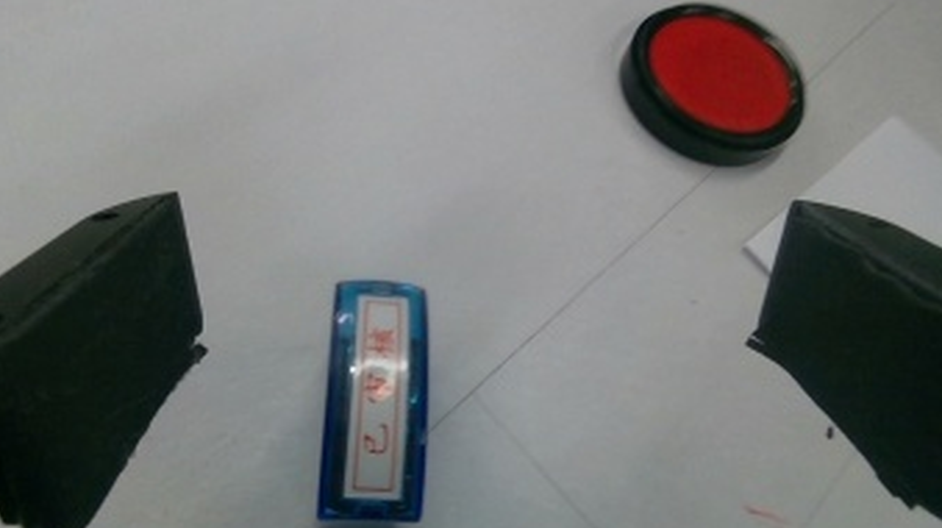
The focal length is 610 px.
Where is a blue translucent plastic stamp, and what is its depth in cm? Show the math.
Pixel: (376, 409)
Opposite edges: (368, 519), (388, 281)
Size in pixels = √((388 − 368)² + (519 − 281)²) = 239 px
Actual size ≈ 4.6 cm
Depth = focal length × actual size / size in pixels = 610 × 4.6 / 239 = 11.7 cm
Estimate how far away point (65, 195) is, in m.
0.178
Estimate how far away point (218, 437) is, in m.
0.157
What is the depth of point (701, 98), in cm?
21.7
